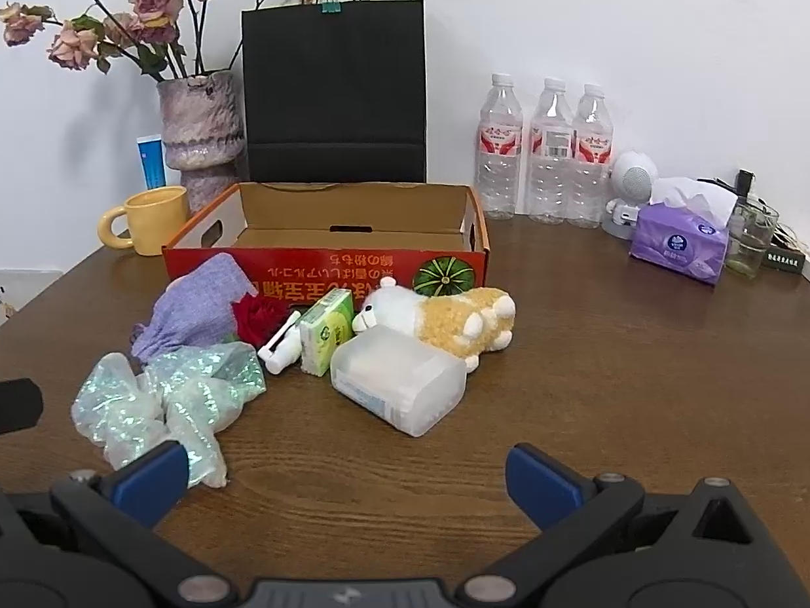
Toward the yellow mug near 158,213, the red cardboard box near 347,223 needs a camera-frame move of 262 millimeters left, 10 millimeters up and 51 millimeters back.
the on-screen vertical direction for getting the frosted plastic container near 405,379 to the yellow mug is up
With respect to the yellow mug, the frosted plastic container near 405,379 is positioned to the right in the frame.
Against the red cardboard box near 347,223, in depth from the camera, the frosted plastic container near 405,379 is closer.
